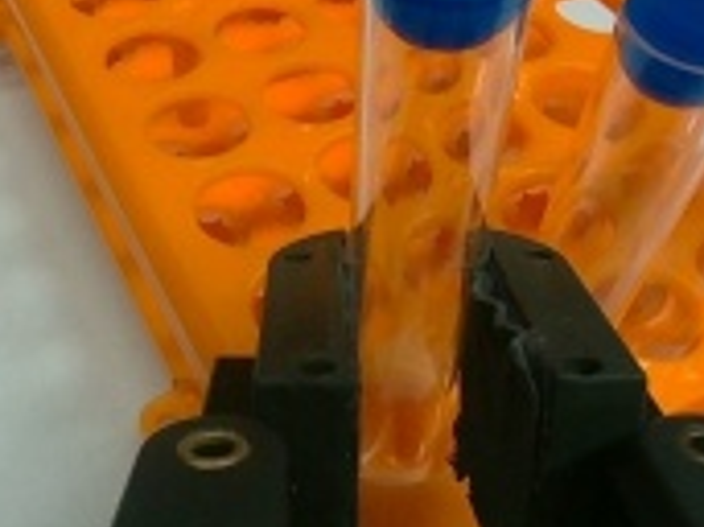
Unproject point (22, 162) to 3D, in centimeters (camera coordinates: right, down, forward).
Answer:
(-8.1, -2.5, 21.9)

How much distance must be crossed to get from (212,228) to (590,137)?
2.64 inches

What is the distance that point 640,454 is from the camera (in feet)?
0.24

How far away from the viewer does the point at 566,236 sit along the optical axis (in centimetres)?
9.9

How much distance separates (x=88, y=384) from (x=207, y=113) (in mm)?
60

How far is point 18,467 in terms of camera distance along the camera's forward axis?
0.17 m

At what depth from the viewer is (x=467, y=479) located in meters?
0.09

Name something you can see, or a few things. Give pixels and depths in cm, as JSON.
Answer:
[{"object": "orange rack", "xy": [133, 14], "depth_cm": 18.3}]

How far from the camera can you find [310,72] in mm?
174

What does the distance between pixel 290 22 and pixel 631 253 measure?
0.11 metres

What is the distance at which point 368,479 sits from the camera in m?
0.10

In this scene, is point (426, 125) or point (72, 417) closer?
point (426, 125)

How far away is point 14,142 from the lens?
223 mm

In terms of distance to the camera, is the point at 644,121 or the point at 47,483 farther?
the point at 47,483

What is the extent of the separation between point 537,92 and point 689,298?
55 millimetres

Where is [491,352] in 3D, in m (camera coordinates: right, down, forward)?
(0.013, 0.009, 0.087)

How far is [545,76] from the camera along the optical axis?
176 millimetres

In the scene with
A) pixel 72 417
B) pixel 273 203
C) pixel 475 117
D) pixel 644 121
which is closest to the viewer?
pixel 475 117
